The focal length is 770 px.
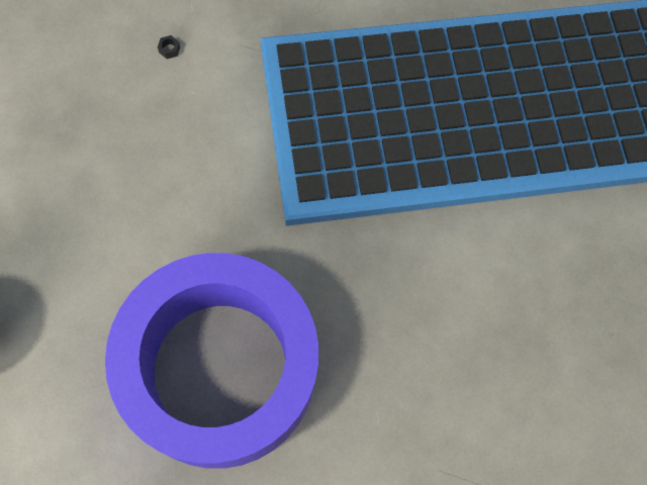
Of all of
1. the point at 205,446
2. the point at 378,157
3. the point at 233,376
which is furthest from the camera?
the point at 378,157

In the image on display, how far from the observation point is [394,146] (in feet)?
1.58

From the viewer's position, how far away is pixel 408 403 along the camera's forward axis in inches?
17.57

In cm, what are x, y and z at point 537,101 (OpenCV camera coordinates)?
(13.8, -9.1, 49.7)

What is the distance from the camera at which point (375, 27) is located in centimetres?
51.4

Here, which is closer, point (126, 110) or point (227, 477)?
point (227, 477)

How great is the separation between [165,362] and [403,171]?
0.602 ft

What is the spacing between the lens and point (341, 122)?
48.6 cm

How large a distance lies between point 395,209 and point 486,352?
0.10 m

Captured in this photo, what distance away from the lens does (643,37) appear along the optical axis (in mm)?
517

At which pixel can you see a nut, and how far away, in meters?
[169, 41], 0.516 meters

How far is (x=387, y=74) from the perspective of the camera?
1.637 feet

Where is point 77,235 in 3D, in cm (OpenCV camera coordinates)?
(-15.0, -0.4, 47.2)

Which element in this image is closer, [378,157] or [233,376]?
[233,376]

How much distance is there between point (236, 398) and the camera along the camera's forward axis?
44.3cm

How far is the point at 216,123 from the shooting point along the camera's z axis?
1.643ft

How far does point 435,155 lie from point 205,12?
0.19m

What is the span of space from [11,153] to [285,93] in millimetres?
177
